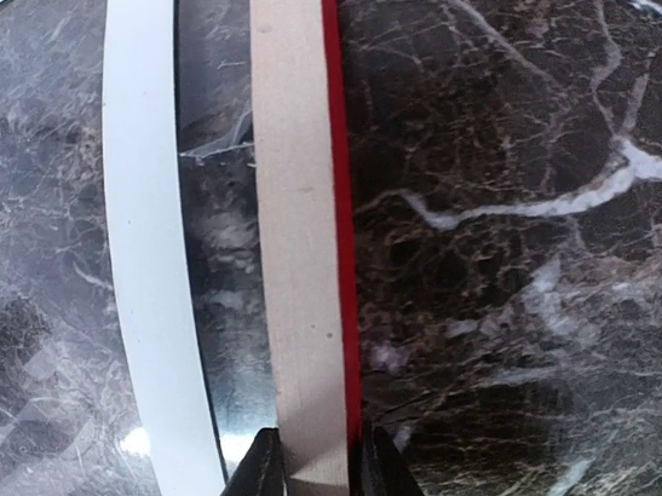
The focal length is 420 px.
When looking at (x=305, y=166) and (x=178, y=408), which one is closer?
(x=305, y=166)

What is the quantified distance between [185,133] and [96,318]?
6.5 centimetres

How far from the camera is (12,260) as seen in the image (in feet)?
0.41

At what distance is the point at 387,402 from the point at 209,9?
0.12 m

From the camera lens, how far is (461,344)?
9.5cm

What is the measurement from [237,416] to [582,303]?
0.316 ft

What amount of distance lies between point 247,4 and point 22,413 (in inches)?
6.97

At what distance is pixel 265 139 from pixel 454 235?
0.156 ft

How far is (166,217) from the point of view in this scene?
0.353 ft

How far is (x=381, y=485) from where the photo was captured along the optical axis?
69 mm

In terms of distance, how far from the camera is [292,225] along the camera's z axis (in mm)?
82

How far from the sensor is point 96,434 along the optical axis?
0.401ft

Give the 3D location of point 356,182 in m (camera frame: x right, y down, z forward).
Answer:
(0.006, -0.015, 0.097)

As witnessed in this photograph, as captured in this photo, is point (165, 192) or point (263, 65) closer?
point (263, 65)

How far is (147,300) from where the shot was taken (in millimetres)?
111

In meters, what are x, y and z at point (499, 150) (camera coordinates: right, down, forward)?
(0.039, -0.022, 0.090)

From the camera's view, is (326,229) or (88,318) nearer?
(326,229)

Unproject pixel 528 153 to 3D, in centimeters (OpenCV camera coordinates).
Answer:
(4.6, -2.2, 8.8)

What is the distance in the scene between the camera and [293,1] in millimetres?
80

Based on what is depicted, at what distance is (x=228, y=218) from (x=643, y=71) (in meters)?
0.12

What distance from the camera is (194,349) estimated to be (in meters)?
0.11
